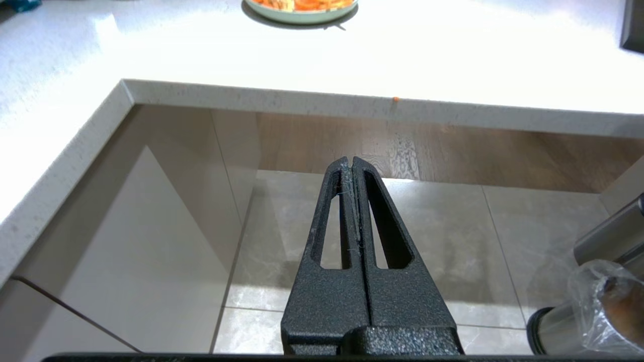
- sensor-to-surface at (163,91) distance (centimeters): 40.7
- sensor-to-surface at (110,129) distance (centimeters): 38.3
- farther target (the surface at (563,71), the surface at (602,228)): surface at (602,228)
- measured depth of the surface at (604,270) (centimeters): 86.0
